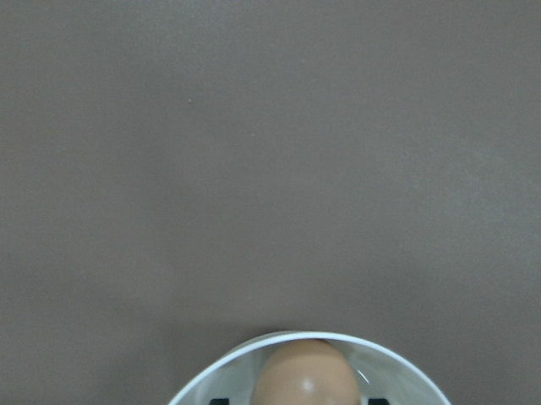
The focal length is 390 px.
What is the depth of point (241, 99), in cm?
17.9
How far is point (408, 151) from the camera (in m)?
0.19
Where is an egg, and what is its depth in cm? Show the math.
Position in the image: (306, 380)
Endpoints: (260, 372), (353, 372)
Size in the image = 353 - 260 = 93 px
Real size ≈ 3.4 cm
Distance from the camera = focal length · real size / size in the image = 390 · 3.4 / 93 = 14.3 cm
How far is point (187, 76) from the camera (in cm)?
17.7
